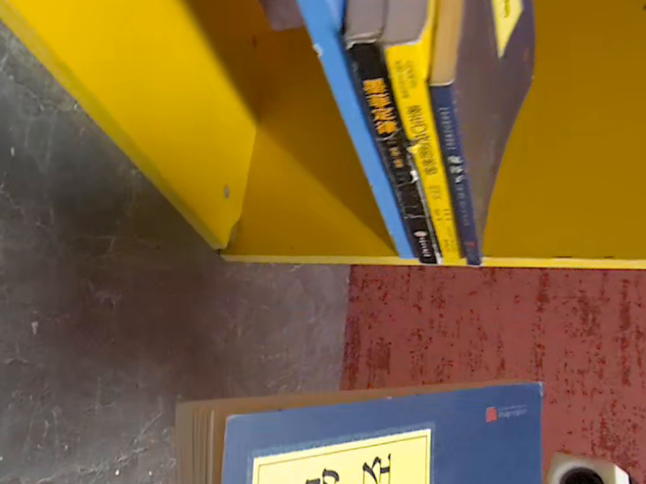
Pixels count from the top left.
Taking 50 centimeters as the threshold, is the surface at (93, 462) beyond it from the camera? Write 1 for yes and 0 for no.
0

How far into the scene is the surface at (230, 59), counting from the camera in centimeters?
Roughly 46.3 centimeters

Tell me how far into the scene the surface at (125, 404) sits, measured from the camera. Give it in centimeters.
Roughly 35.1 centimeters

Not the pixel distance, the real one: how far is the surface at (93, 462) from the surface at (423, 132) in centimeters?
Roughly 23.2 centimeters

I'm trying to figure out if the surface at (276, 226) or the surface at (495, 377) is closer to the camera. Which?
The surface at (276, 226)

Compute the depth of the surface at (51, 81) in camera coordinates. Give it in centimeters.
Roughly 28.8 centimeters

